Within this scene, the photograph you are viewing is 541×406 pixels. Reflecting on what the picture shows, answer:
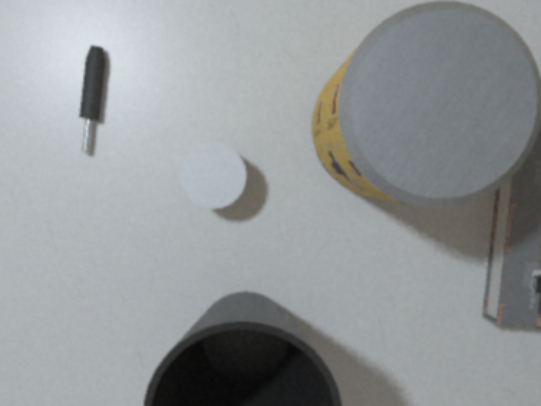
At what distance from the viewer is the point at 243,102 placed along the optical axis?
33.5cm

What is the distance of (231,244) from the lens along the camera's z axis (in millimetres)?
339

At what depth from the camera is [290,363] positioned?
1.052 ft

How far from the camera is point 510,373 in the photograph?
347mm
